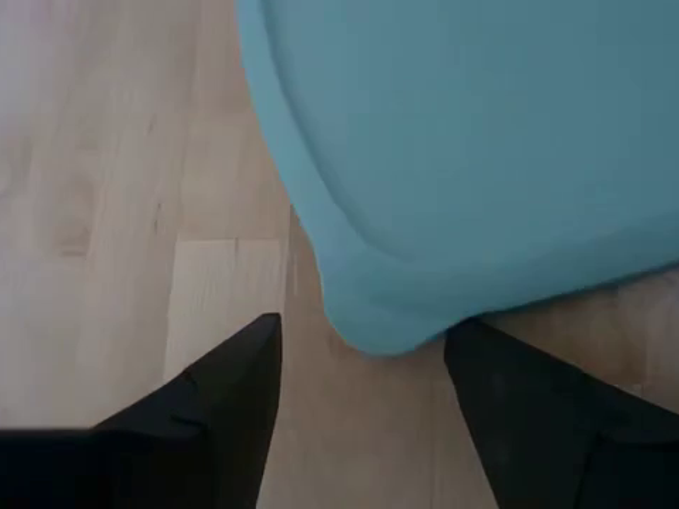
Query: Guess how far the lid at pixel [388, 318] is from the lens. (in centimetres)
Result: 11.1 cm.
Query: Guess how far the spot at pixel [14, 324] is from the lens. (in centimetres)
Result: 16.7 cm.
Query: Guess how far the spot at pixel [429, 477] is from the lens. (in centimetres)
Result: 10.3 cm.
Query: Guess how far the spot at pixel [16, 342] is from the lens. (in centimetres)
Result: 16.6 cm.
